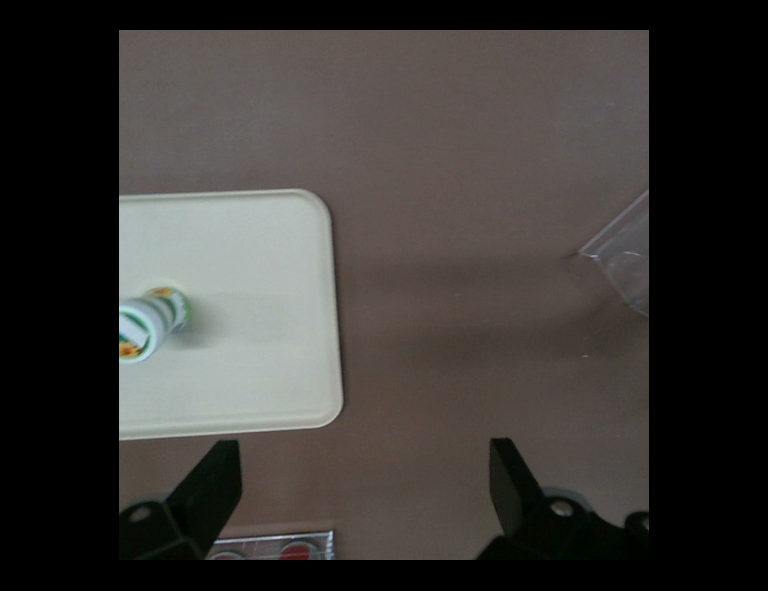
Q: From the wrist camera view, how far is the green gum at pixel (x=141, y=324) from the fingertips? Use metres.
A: Close to 0.308 metres.
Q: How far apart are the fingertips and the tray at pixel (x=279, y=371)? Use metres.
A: Roughly 0.349 metres.
